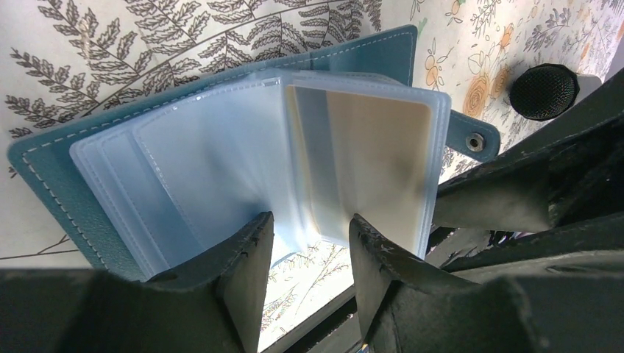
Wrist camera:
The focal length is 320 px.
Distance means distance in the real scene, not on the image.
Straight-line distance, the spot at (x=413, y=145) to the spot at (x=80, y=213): 11.3 cm.
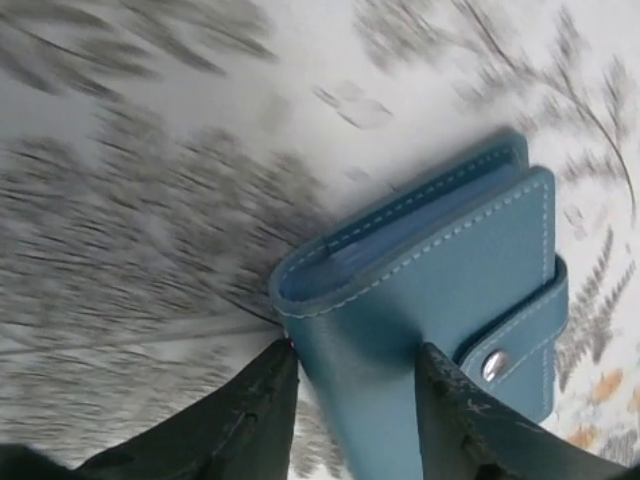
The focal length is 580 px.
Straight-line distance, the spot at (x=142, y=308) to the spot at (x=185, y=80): 4.9 cm.
